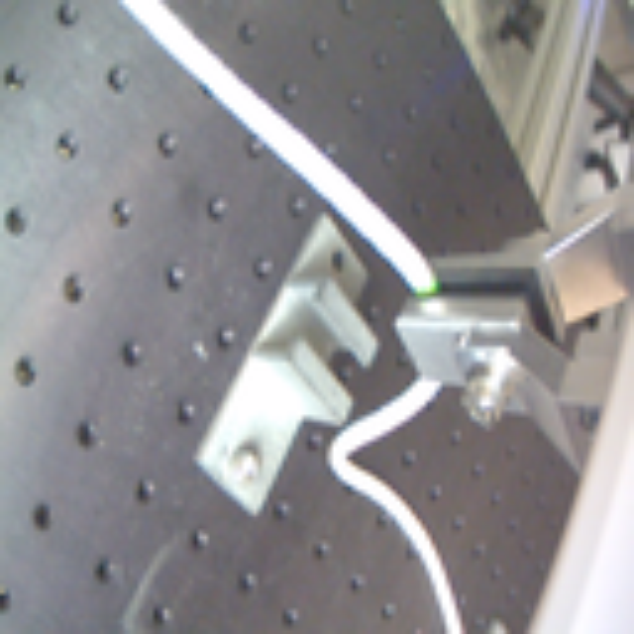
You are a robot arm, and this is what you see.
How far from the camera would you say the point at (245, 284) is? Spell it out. Nineteen centimetres.
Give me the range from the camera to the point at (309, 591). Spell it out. Twenty centimetres.
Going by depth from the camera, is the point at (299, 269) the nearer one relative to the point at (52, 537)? No.
